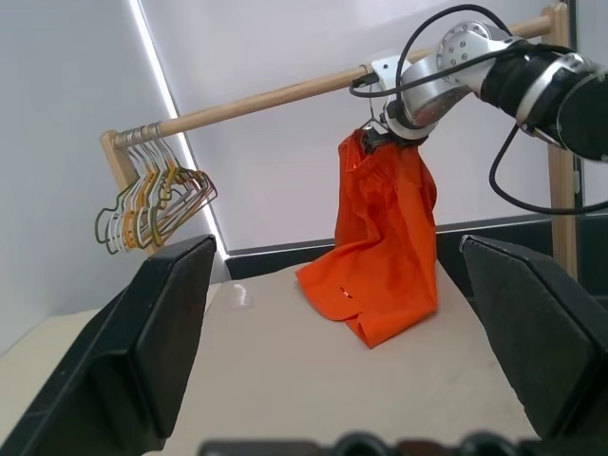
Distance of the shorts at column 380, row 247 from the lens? About 620 mm
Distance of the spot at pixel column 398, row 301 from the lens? About 503 mm
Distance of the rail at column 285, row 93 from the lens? About 643 mm
